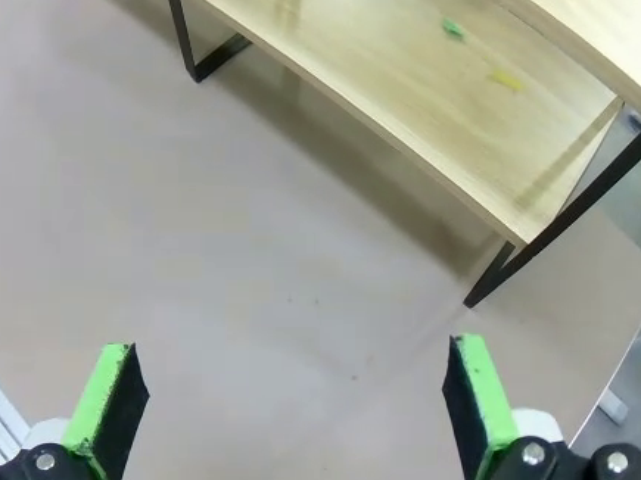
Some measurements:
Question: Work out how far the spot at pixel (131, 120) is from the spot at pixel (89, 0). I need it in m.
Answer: 0.231m

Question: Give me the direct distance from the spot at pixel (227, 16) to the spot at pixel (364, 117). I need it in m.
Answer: 0.155m

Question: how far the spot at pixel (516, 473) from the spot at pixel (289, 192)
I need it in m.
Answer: 0.480m

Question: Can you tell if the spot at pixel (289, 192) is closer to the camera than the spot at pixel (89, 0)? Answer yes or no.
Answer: yes

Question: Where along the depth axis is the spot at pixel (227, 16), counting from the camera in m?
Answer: 0.435m

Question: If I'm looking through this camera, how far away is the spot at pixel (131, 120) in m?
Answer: 0.574m

